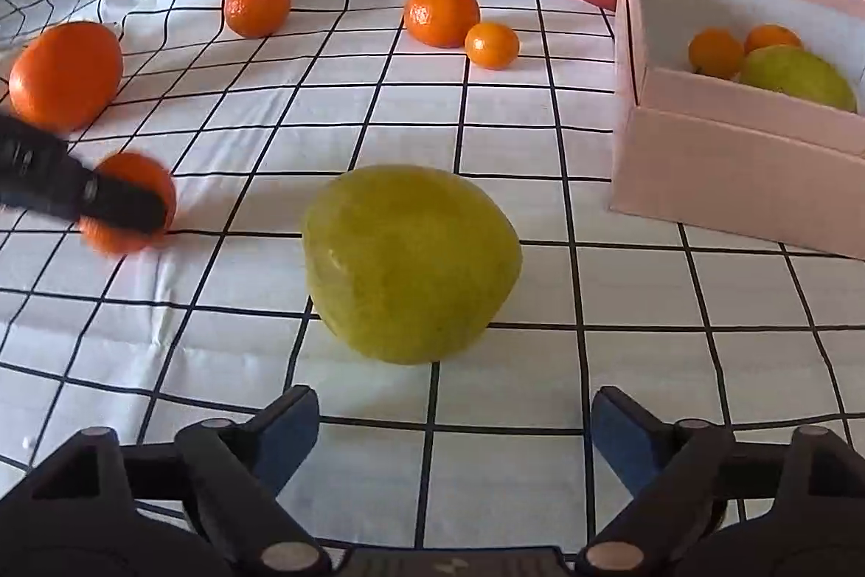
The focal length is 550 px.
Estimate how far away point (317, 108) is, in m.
0.282
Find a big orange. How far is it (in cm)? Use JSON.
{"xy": [68, 75], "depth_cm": 25.4}
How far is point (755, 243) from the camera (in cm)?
20.7
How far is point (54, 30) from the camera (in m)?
0.254
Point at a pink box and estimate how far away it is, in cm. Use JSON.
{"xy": [706, 152], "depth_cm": 18.7}
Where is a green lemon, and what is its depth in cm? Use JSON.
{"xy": [411, 258], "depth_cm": 12.7}
